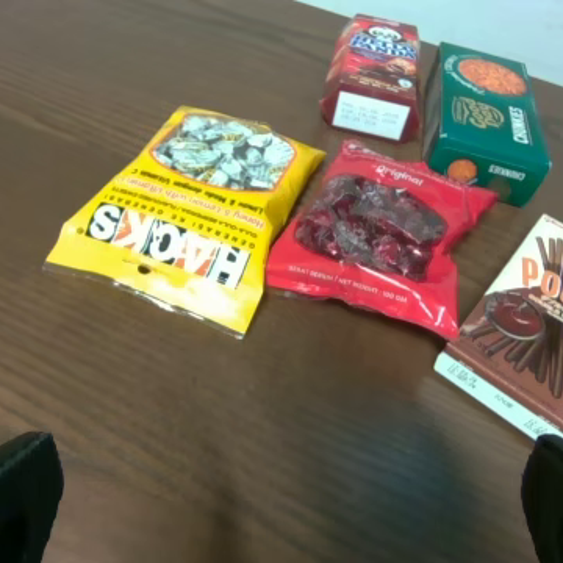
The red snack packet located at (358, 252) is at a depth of 27.5 centimetres.
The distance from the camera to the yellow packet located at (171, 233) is 27.1 centimetres.
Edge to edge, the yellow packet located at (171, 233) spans 9.8 centimetres.
